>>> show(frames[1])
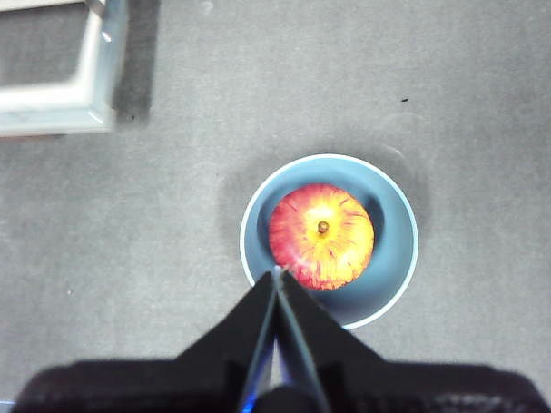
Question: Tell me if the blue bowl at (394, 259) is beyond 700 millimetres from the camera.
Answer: No.

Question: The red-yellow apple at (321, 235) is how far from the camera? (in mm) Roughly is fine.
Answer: Approx. 272 millimetres.

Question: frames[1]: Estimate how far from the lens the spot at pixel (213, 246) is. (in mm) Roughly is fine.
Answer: Approx. 353 millimetres.

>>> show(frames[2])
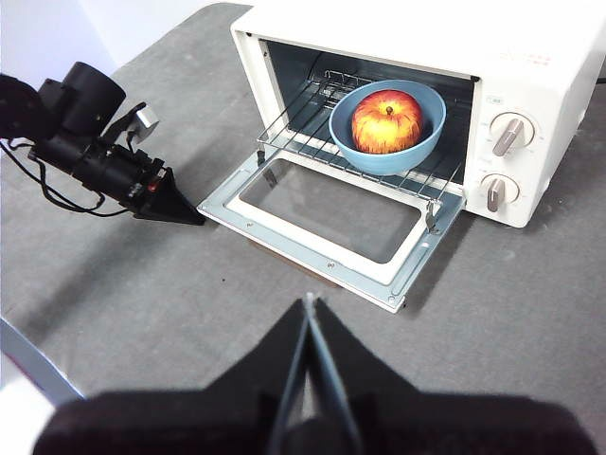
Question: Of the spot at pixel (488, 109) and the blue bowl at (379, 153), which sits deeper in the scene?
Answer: The blue bowl at (379, 153).

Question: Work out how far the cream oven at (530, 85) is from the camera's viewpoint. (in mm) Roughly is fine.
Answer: Approx. 336 millimetres.

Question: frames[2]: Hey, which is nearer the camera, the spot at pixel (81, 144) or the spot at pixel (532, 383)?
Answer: The spot at pixel (532, 383).

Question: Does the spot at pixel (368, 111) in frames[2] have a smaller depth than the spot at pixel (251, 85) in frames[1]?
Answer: No.

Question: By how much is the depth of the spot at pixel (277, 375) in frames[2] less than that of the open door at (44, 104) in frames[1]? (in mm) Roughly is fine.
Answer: 281 millimetres.

